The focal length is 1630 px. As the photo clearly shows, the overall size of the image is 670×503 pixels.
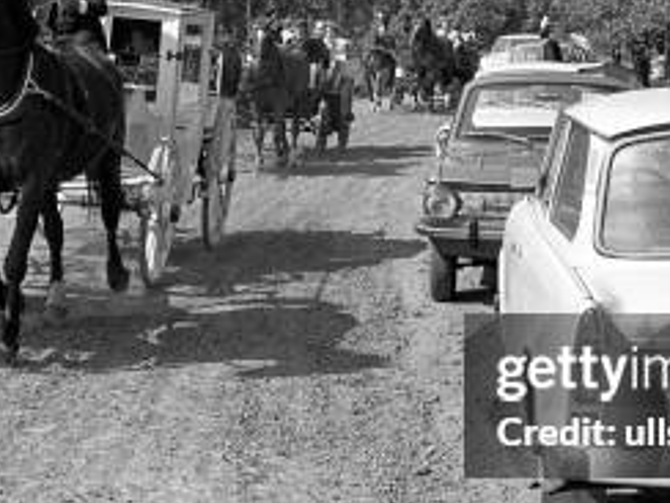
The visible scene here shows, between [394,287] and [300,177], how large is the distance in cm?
957

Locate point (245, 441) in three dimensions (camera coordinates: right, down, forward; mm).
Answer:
(-458, 971, 8354)

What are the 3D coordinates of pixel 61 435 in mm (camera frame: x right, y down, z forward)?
(-1404, 945, 8356)

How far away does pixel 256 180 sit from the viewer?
2256 centimetres

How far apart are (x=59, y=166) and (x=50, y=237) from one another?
0.98 metres

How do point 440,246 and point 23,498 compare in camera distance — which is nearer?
point 23,498

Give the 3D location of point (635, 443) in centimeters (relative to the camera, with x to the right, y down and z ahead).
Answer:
(110, 70, 597)

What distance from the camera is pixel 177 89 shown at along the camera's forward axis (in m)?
13.4

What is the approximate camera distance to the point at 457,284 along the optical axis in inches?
524

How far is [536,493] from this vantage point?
7434mm

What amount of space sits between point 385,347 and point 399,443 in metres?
2.56

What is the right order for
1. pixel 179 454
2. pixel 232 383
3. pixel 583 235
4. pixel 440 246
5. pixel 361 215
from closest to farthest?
pixel 583 235
pixel 179 454
pixel 232 383
pixel 440 246
pixel 361 215

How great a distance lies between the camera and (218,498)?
23.8 feet

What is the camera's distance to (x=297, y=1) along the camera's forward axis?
51.5 meters

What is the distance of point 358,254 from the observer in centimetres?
1524

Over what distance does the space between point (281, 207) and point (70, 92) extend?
27.2 feet

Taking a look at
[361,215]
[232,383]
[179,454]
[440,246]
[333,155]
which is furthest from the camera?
[333,155]

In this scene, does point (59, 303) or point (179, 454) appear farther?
point (59, 303)

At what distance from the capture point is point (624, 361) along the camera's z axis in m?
5.91

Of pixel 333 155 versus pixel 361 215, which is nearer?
pixel 361 215

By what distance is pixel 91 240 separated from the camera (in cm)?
1556

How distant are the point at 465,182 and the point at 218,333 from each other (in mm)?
2321

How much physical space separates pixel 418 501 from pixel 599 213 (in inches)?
61.4
